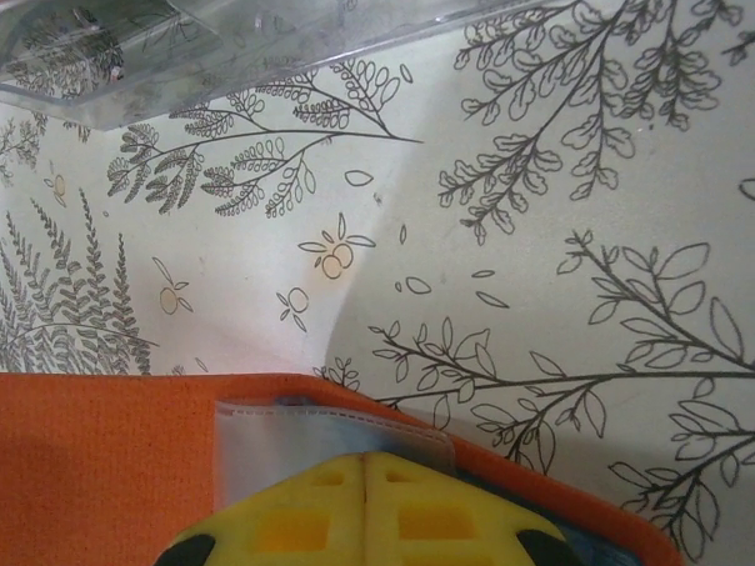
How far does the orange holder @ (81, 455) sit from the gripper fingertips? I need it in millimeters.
57 mm
